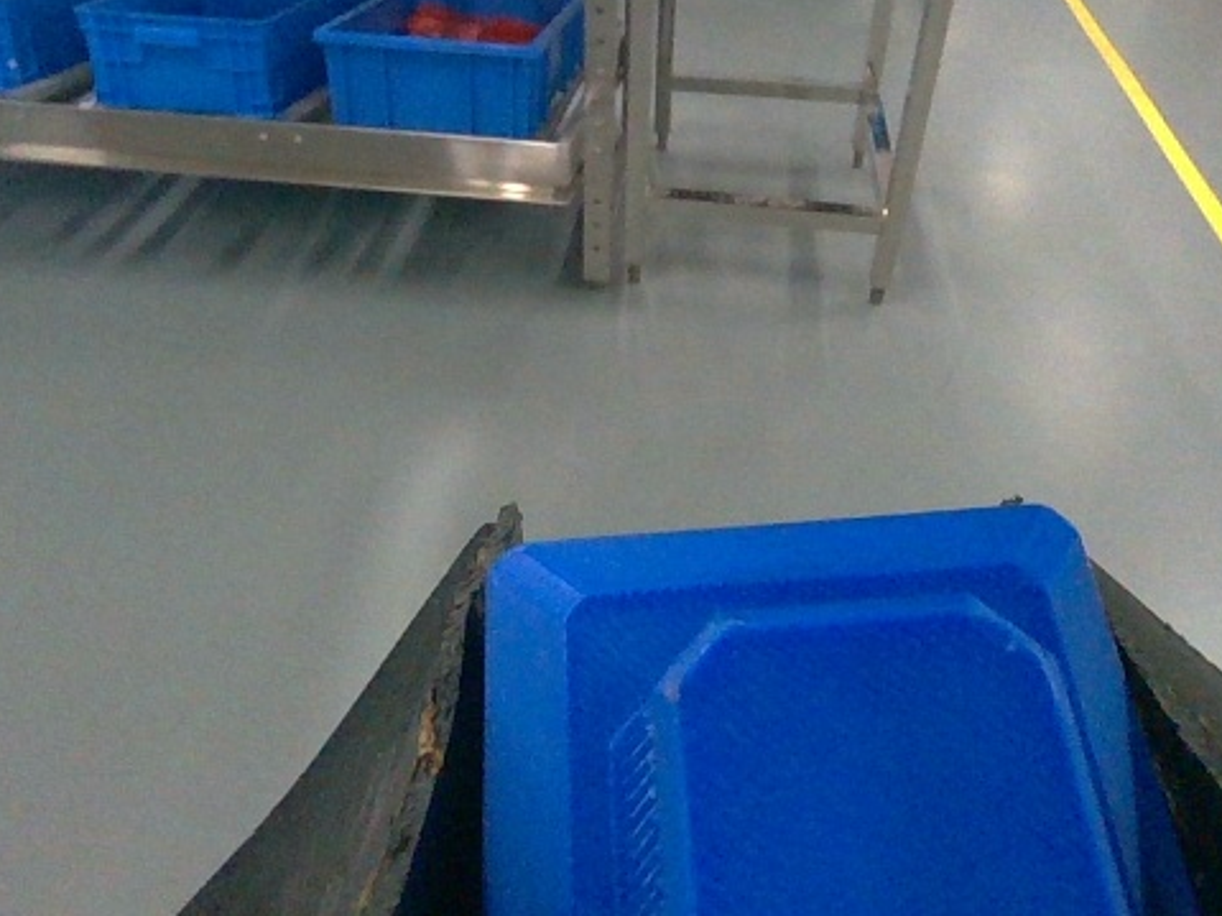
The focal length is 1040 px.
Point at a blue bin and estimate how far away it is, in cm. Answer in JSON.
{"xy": [394, 80], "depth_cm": 162.3}
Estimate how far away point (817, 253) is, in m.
2.119
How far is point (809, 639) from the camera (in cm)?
6.7
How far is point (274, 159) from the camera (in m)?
1.689
